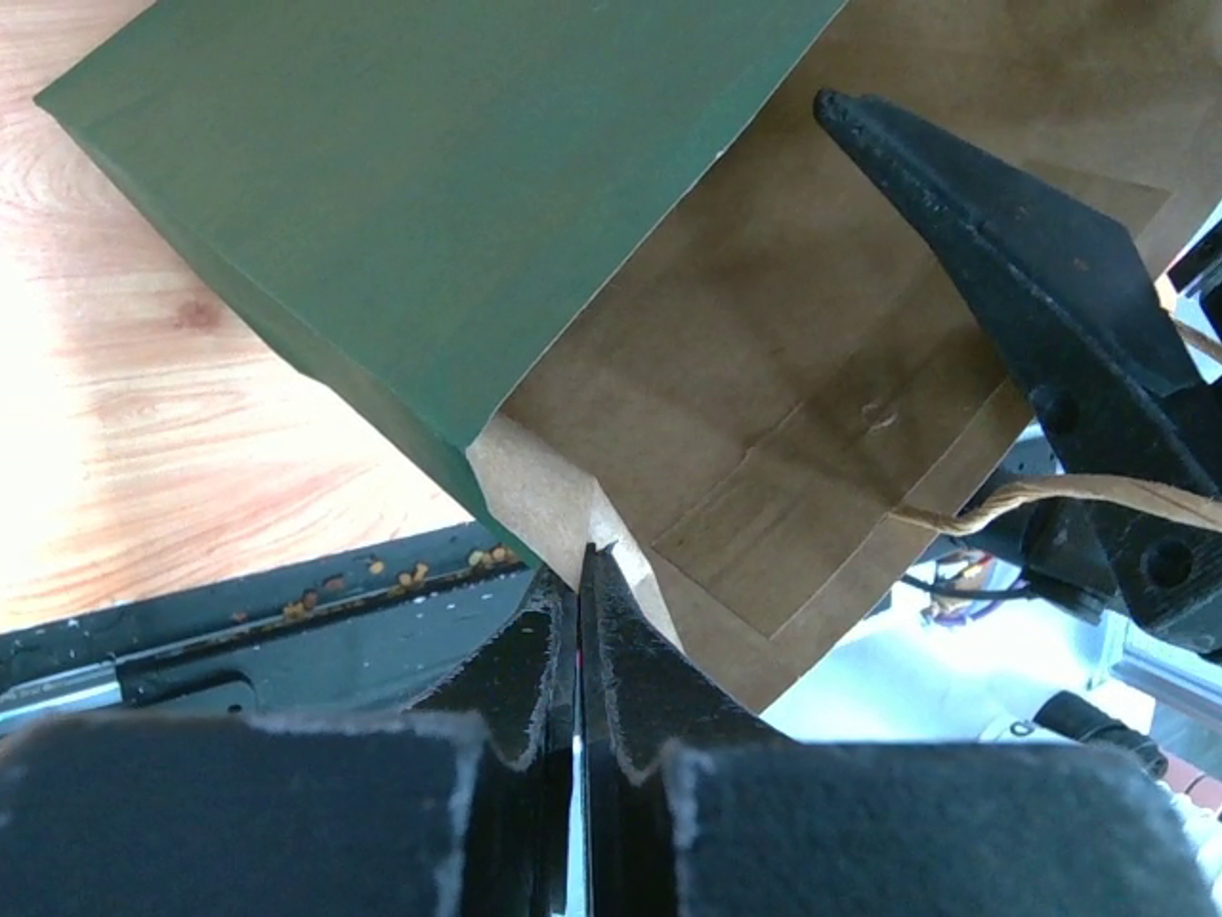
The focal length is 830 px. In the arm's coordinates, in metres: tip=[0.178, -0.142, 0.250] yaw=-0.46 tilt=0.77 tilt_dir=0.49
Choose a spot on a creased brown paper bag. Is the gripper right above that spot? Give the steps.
Creased brown paper bag: at (766, 396)
Where the gripper would land: (300, 362)
Error right in the image ≈ 0.077 m
Error up in the image ≈ 0.017 m (measured in the arm's xy plane; from this camera angle, the point appears below the landing spot)
Image right, in the arm's axes = (cos(yaw), sin(yaw)) = (cos(-0.46), sin(-0.46)) = (0.896, -0.444)
Image up, in the arm's axes = (-sin(yaw), cos(yaw)) = (0.444, 0.896)
Move = error right · image right + error up · image up = 0.077 · (0.896, -0.444) + 0.017 · (0.444, 0.896) = (0.077, -0.019) m
Target = tip + move = (0.178, -0.142) + (0.077, -0.019) = (0.255, -0.161) m
Length of the move = √(0.077² + (-0.019)²) = 0.079 m
Lined up (within 0.02 m)? 0.079 ≥ 0.02, so no
